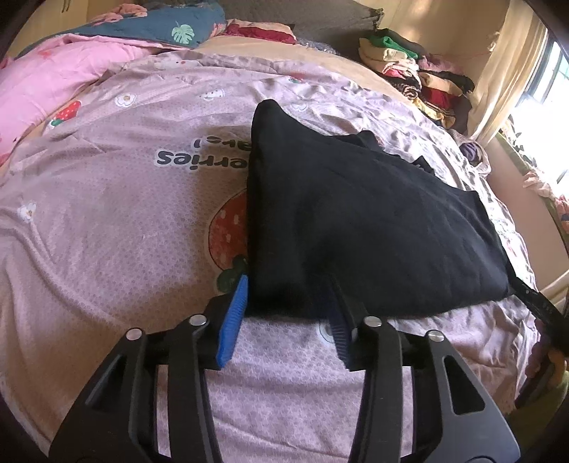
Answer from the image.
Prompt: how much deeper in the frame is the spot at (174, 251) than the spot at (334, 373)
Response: 29 millimeters

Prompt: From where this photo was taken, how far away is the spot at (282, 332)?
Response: 129 millimeters

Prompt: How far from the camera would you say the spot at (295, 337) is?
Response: 128 millimeters

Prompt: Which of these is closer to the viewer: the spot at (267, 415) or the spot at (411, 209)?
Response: the spot at (267, 415)

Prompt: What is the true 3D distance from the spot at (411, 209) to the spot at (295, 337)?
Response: 182 millimeters

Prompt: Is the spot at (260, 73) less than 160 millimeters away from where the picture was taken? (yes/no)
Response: no

